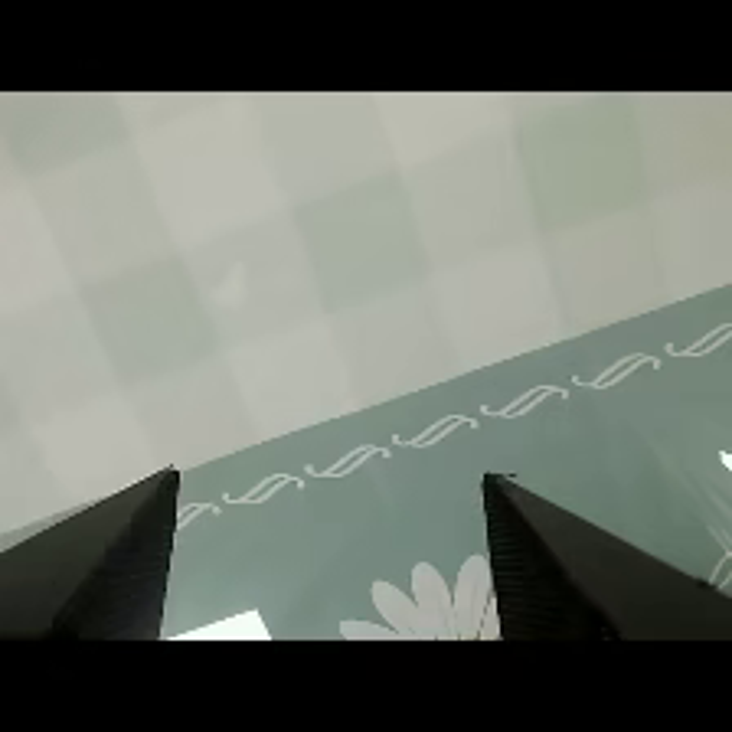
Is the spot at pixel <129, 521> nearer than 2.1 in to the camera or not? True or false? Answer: False
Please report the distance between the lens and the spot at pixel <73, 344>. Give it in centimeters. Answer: 27.8 cm
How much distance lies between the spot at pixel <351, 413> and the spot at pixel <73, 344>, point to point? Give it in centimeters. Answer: 10.2 cm
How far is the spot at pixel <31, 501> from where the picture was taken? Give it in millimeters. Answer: 300 mm
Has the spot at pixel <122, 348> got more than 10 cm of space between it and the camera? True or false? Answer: True
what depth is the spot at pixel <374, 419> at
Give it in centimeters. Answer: 29.1 cm
